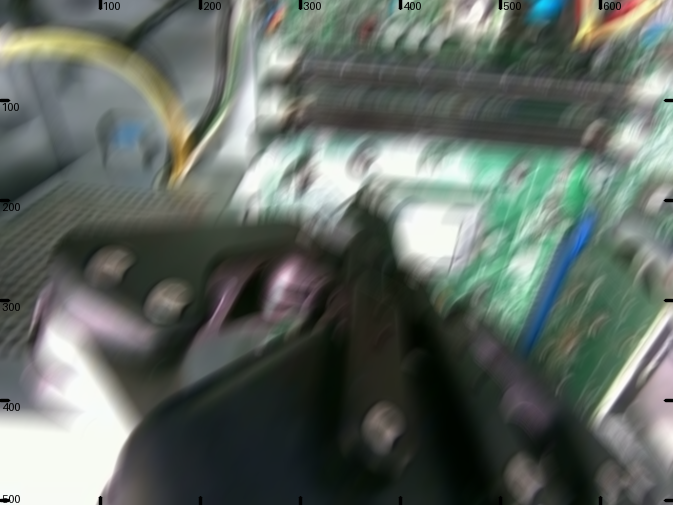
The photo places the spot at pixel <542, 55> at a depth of 6.8 inches.
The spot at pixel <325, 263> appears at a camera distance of 4.6 inches.
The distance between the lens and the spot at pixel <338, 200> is 8.5 inches.
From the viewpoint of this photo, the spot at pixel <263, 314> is 4.3 inches away.
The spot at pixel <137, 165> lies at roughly 8.3 inches from the camera.
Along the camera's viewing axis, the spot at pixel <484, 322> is 4.6 inches out.
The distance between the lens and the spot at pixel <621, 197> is 8.1 inches.
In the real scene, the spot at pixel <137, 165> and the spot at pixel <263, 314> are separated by 5.7 inches, point to point.
